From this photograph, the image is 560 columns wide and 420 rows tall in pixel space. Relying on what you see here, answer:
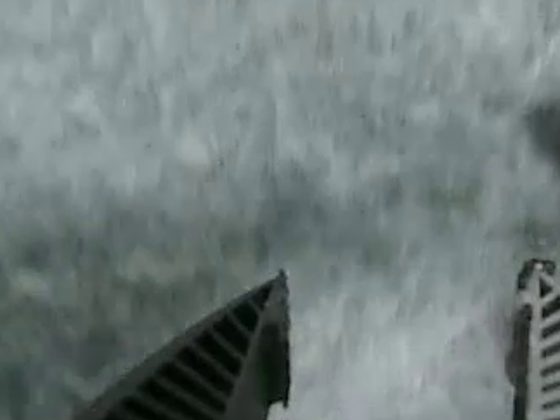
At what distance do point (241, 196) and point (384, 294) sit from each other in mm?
37

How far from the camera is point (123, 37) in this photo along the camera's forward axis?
17.6 centimetres

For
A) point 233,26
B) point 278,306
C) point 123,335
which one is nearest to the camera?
point 278,306

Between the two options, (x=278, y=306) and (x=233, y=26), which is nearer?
(x=278, y=306)

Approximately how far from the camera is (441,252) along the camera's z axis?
0.171 m

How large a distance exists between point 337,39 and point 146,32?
0.043m

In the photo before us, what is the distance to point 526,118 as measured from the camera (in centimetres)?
18.2

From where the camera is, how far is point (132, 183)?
0.167m

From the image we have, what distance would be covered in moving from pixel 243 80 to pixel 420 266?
0.188 ft

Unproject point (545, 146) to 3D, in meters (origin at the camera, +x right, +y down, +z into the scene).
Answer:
(0.063, -0.015, 0.181)

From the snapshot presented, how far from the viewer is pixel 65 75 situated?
172mm

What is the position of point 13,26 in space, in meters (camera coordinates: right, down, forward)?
(-0.057, -0.040, 0.173)

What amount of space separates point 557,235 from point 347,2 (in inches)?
2.89

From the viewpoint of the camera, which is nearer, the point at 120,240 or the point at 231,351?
the point at 231,351

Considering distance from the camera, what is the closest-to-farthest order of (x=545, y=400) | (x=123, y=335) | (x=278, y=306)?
(x=545, y=400)
(x=278, y=306)
(x=123, y=335)

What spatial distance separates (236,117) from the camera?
174 millimetres

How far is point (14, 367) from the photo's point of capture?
0.509 feet

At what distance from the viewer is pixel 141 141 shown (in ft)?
0.557

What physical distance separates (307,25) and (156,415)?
0.357ft

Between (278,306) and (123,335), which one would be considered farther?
(123,335)

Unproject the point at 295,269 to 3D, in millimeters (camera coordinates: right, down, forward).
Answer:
(3, 13, 166)

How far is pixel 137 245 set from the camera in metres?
0.164

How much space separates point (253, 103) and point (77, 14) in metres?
0.043
